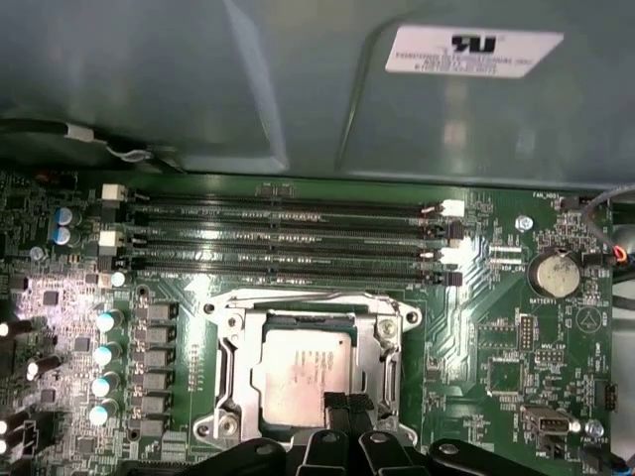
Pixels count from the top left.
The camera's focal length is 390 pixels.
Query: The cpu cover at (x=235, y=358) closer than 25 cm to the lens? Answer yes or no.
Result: yes
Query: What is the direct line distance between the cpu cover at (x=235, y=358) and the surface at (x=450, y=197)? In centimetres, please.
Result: 12.4 cm
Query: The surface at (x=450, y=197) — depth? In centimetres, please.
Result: 18.5 cm
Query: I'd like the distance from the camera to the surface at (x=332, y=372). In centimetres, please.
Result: 17.4 cm
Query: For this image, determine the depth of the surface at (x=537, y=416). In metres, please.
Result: 0.172 m
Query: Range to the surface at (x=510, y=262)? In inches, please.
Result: 7.3 in
